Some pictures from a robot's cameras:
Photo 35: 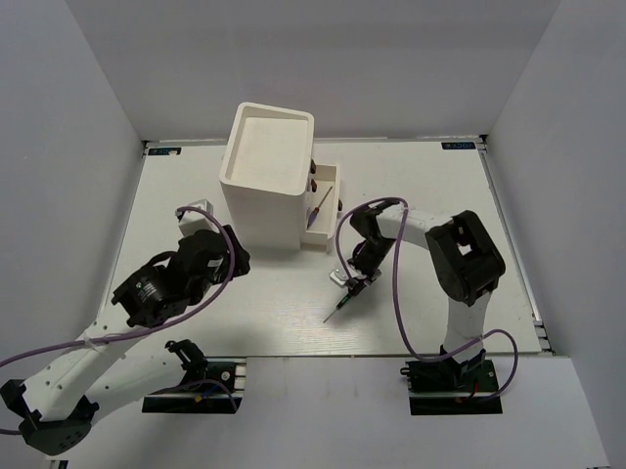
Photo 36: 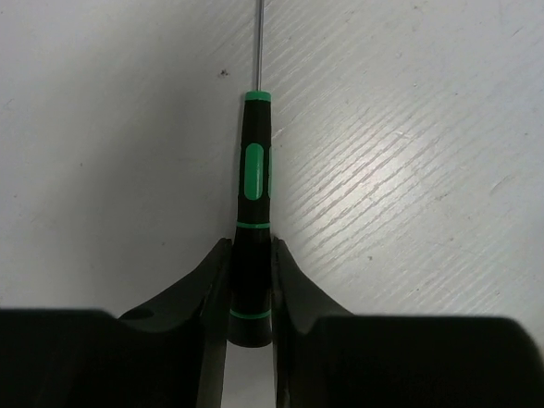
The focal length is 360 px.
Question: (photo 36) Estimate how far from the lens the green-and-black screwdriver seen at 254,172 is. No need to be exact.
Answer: 14 centimetres

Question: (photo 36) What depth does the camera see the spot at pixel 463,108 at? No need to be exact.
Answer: 14 centimetres

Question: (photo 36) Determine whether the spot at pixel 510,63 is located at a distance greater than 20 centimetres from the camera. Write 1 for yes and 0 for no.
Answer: 0

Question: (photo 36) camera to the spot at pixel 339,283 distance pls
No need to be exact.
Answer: 15 centimetres

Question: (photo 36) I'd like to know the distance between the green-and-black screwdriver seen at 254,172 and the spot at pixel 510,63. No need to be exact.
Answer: 11 centimetres

